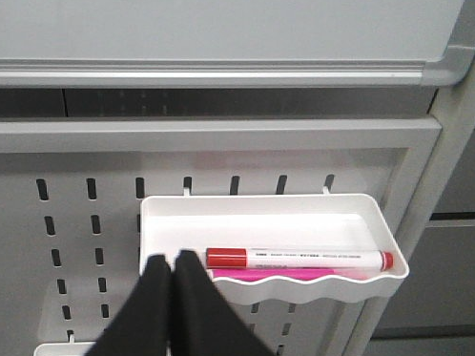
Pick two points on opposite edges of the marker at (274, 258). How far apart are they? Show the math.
True span ≈ 14.0 cm
Endpoints: (206, 258), (393, 260)
Span in pixels = √((393 − 206)² + (260 − 258)²) = 187 px
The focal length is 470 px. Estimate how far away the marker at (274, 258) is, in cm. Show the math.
Depth = focal length × true span / span in pixels = 470 × 14.0 / 187 = 35.2 cm
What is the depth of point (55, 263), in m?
0.44
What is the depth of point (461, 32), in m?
0.31
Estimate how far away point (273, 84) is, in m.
0.32
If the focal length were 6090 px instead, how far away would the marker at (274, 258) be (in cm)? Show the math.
Depth = focal length × true span / span in pixels = 6090 × 14.0 / 187 = 455.9 cm
